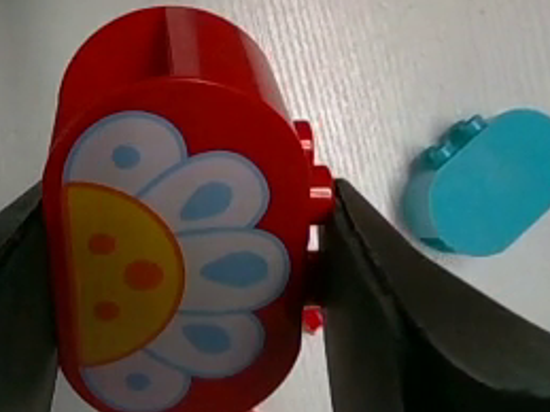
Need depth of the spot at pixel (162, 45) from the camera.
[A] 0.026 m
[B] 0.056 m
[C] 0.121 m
C
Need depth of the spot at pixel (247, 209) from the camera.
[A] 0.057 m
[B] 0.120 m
B
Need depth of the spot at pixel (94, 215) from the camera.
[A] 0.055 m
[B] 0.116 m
B
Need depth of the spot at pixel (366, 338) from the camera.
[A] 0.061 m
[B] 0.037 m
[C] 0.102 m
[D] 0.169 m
C
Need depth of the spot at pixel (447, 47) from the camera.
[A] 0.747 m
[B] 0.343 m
B
